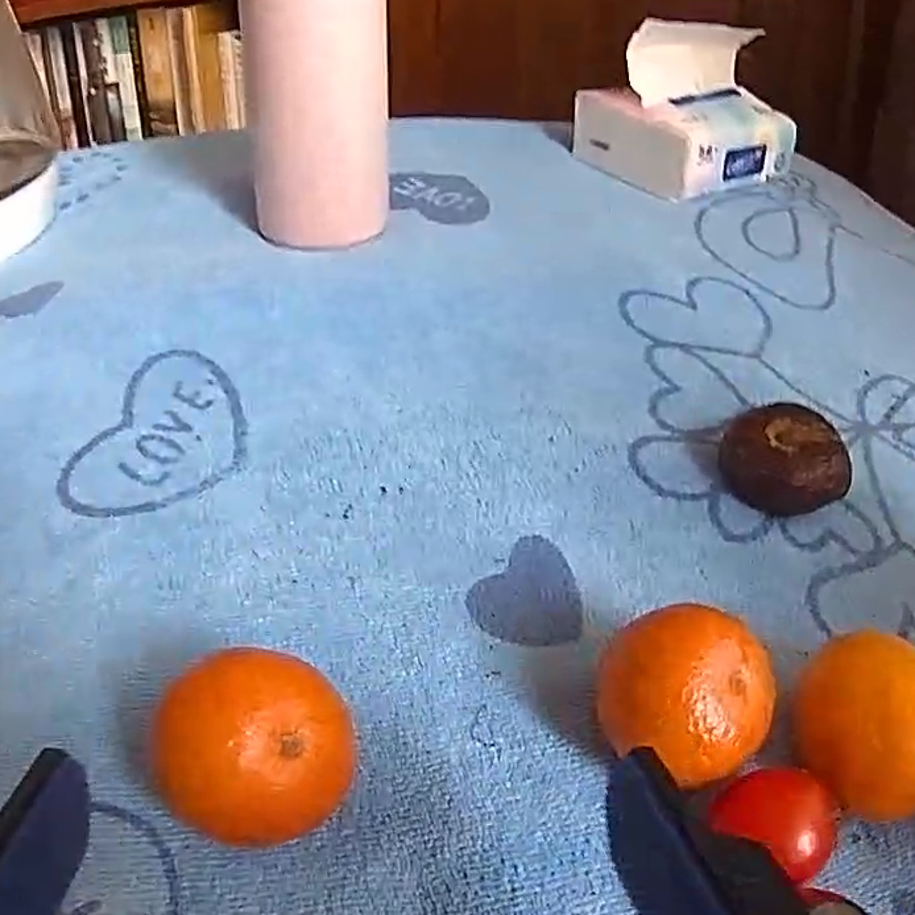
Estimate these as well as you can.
Jaw opening for the lone orange at (252,744)? Roughly is fine.
Answer: I'd estimate 0.04 m.
Does the pink flask at (317,79) or the tissue box at (684,132) sit farther from the camera?
Answer: The tissue box lies farther out.
